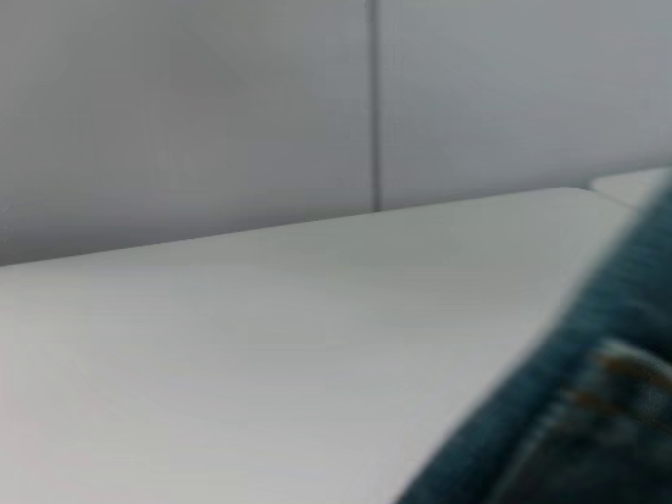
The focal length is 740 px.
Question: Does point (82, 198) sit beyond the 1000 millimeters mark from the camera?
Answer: no

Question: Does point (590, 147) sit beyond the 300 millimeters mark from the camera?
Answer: yes

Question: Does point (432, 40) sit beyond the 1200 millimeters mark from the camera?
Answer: no

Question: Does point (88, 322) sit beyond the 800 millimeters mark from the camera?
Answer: no

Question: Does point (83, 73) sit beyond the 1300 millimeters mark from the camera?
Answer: no

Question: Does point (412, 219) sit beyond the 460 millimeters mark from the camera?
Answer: yes

